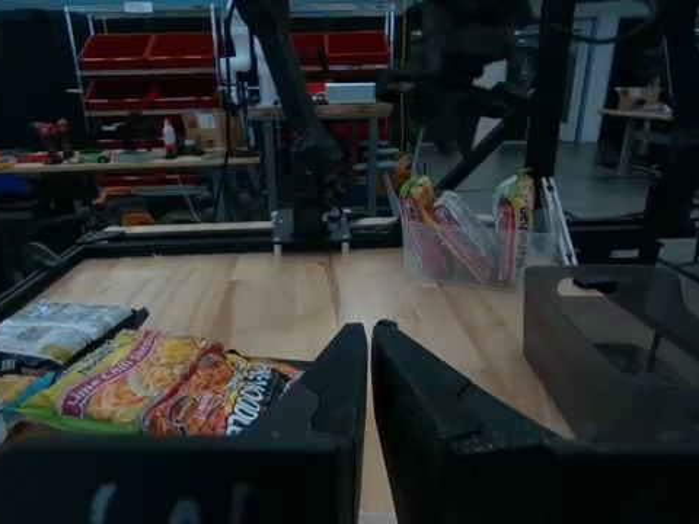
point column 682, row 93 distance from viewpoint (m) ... 0.74
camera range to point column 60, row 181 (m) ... 2.73
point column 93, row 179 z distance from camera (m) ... 2.85
